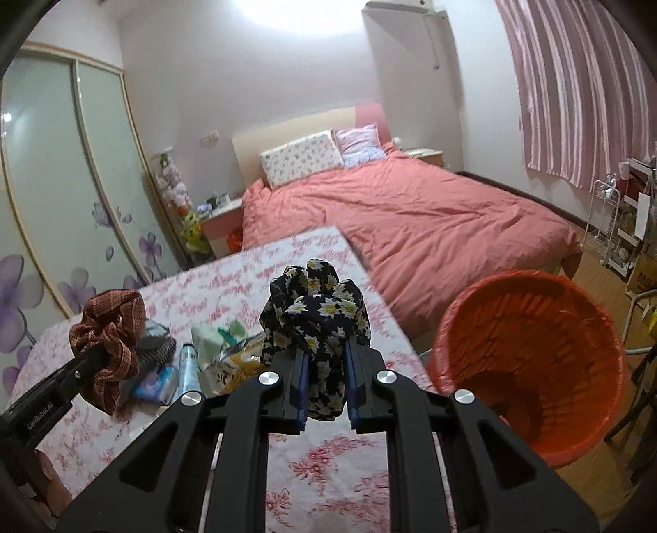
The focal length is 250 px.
Input: When you look at this picture and think about how far things are from the camera, which would you say is nearer, point 131,287 or the floral scrunchie near 314,306?
Output: Closer: the floral scrunchie near 314,306
Input: When you look at this picture and think about how far things are from the camera, which would you say is nearer, the orange bin near 530,365 or point 401,85?
Output: Closer: the orange bin near 530,365
Input: When you look at this picture and think about how far things are from the camera, which would you say is nearer, point 459,276 or point 475,209?
Output: Closer: point 459,276
Input: How far back from the lens is point 544,236? Round it.
Output: Roughly 0.74 m.
Input: How far does the camera sit from point 469,269? Round it.
Output: The camera is 0.69 m from point 469,269.
